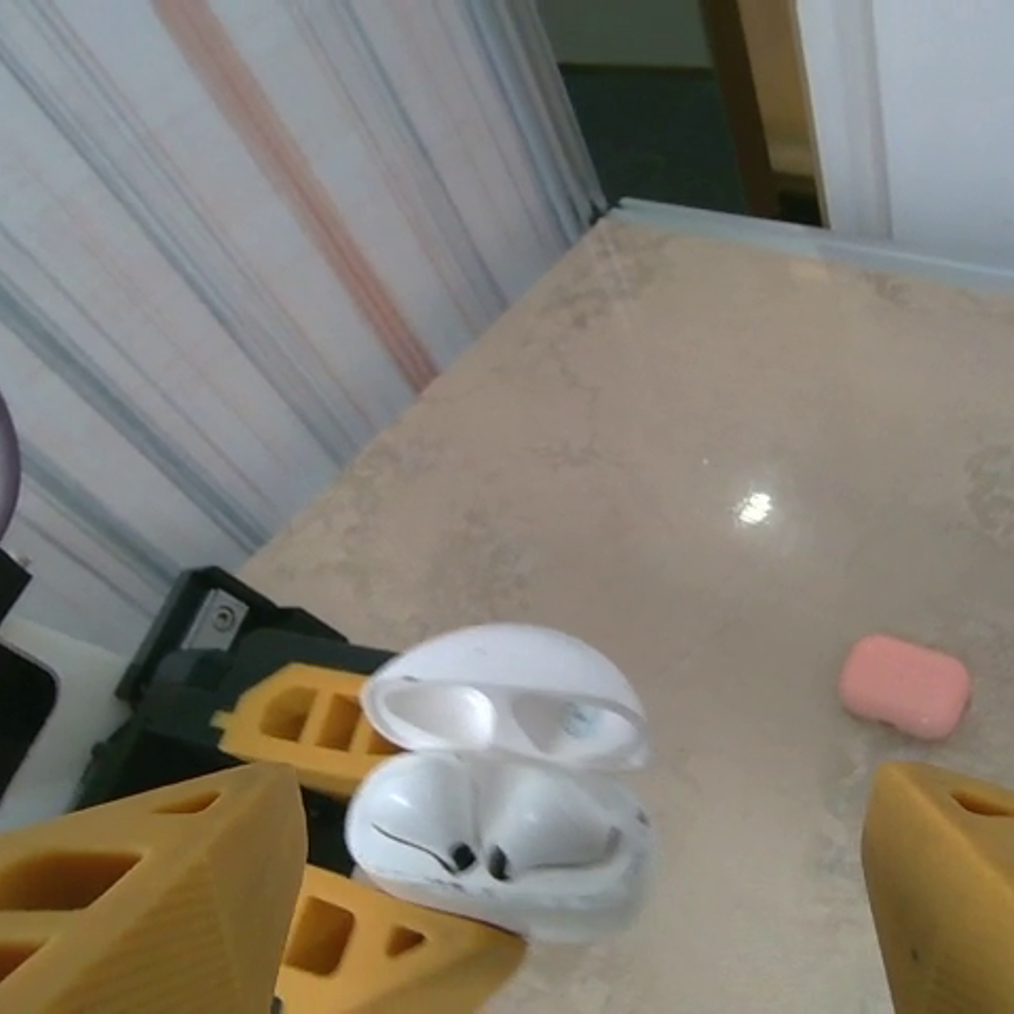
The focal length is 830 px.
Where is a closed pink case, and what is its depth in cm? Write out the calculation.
Location: (905, 687)
Edges: (890, 726), (920, 646)
Size in pixels = √((920 − 890)² + (726 − 646)²) = 85 px
True size ≈ 4.4 cm
Distance = focal length × true size / size in pixels = 830 × 4.4 / 85 = 43.0 cm
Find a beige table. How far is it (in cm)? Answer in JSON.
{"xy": [797, 381], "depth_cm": 60.3}
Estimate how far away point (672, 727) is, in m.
0.47
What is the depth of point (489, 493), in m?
0.64
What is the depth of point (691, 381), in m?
0.64
